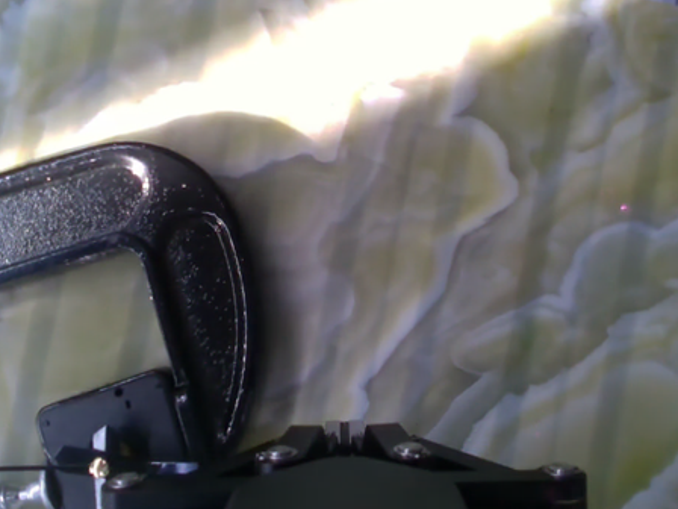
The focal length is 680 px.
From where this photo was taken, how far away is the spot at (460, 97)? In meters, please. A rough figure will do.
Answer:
0.29 m.
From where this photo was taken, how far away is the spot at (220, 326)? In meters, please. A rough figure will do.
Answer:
0.28 m.
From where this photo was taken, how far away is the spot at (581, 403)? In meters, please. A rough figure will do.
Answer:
0.28 m.
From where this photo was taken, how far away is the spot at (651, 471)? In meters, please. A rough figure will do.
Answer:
0.28 m.
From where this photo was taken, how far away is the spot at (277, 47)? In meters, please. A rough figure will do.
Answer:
0.30 m.
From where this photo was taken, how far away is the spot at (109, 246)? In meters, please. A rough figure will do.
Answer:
0.28 m.
